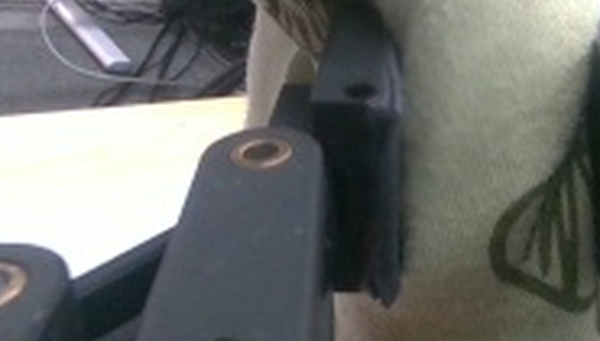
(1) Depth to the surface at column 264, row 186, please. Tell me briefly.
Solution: Roughly 3 inches from the viewpoint.
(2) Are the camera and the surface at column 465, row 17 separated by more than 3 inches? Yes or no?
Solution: Yes
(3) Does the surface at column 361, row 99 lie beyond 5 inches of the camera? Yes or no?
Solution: No
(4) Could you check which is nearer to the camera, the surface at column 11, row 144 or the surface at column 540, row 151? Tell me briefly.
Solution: Should be the surface at column 540, row 151.
